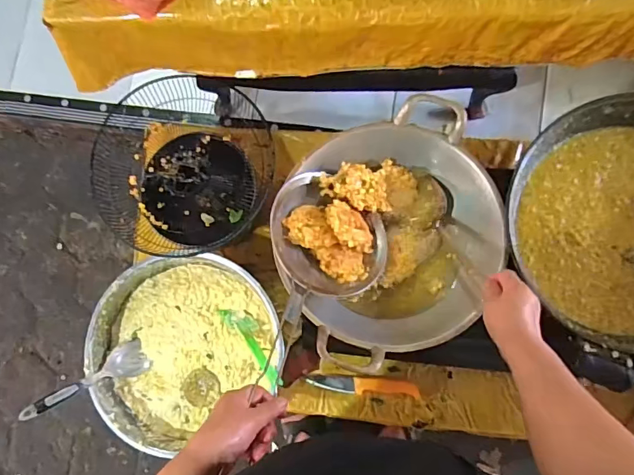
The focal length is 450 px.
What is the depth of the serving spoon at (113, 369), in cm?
86.2
